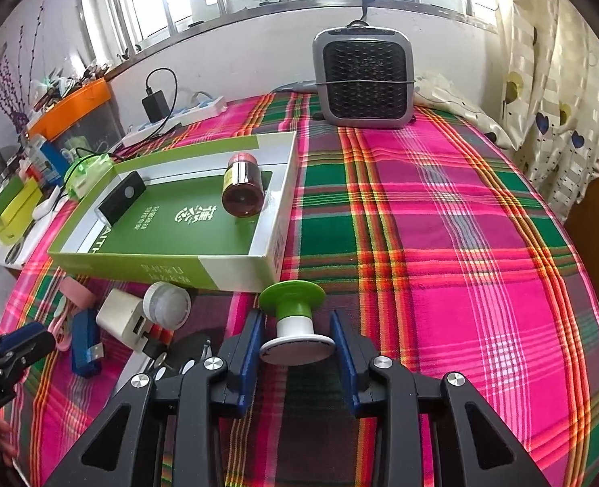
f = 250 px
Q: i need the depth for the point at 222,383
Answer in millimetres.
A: 69 millimetres
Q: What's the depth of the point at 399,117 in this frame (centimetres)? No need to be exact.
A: 25 centimetres
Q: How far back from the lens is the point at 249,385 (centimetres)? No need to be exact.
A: 7 centimetres
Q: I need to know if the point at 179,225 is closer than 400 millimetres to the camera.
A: Yes
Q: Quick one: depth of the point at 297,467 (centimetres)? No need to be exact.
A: 8 centimetres
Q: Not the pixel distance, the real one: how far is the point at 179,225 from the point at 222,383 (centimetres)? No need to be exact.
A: 16 centimetres
